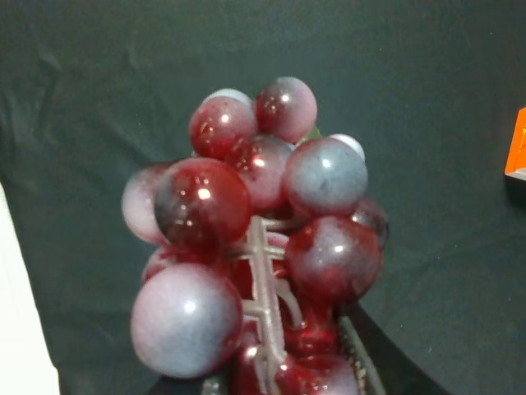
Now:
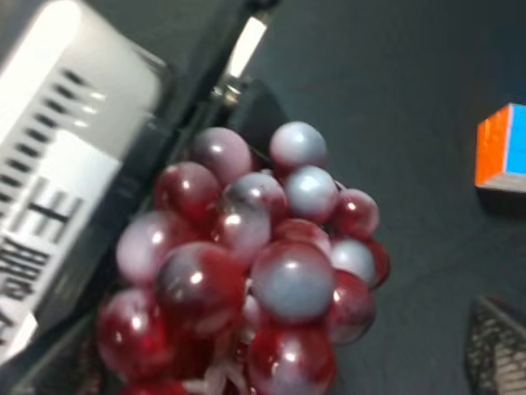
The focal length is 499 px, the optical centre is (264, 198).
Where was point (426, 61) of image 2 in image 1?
[477, 32]
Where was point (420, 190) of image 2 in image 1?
[447, 170]
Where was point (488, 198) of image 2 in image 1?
[516, 189]
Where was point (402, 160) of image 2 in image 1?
[433, 135]
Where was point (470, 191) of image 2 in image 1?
[499, 178]
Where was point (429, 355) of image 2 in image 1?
[427, 341]
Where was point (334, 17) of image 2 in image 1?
out of view
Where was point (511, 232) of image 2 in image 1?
out of view
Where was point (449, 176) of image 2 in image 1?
[479, 159]
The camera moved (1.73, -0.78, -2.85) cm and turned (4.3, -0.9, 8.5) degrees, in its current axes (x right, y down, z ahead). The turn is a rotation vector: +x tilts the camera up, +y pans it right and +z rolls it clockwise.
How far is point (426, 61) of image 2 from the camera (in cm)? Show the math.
Same point in image 1: (477, 32)
Lens distortion: small
Corrected for the turn = (477, 32) rotated by (-4.3, 0.9, -8.5) degrees = (457, 42)
Disparity in x = 457 − 426 = 31 px
Pixels from centre = 457 − 264 = 193 px
Depth = (focal length × move right − pixels from centre × move ahead) ÷ disparity = (499 × 1.73 − 193 × (-2.85)) ÷ 31 = (863.27 − (-550.05)) ÷ 31 = 1413.32 ÷ 31 = 45.6 cm
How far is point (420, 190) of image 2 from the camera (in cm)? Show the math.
Same point in image 1: (447, 170)
Lens distortion: small
Corrected for the turn = (447, 170) rotated by (-4.3, 0.9, -8.5) degrees = (452, 180)
Disparity in x = 452 − 420 = 32 px
Pixels from centre = 452 − 264 = 188 px
Depth = (focal length × move right − pixels from centre × move ahead) ÷ disparity = (499 × 1.73 − 188 × (-2.85)) ÷ 32 = (863.27 − (-535.8)) ÷ 32 = 1399.07 ÷ 32 = 43.7 cm
